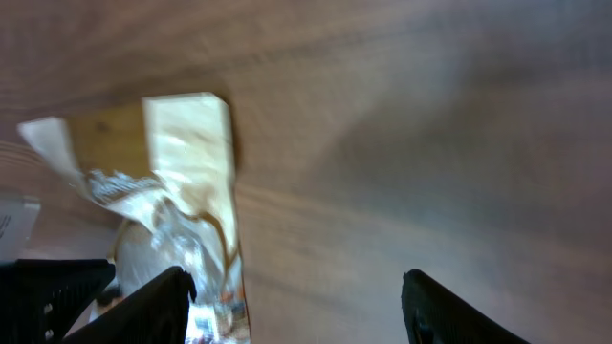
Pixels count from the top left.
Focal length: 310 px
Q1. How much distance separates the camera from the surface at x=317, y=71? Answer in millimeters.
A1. 164 mm or so.

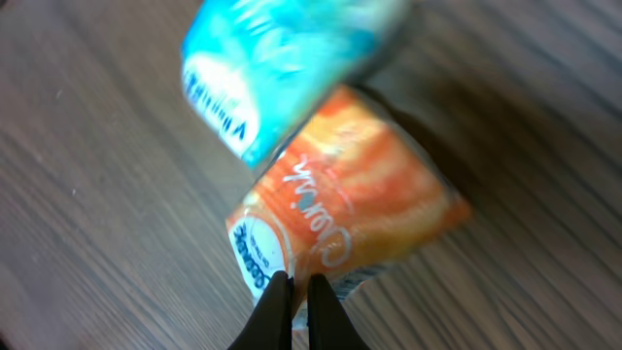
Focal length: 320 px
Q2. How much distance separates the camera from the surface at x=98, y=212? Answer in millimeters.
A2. 195 mm or so.

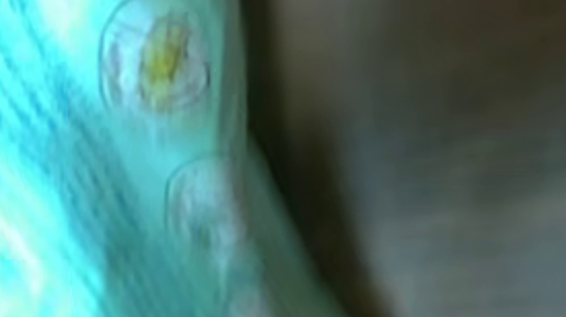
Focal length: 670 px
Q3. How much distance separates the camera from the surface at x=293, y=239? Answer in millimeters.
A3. 116 mm or so.

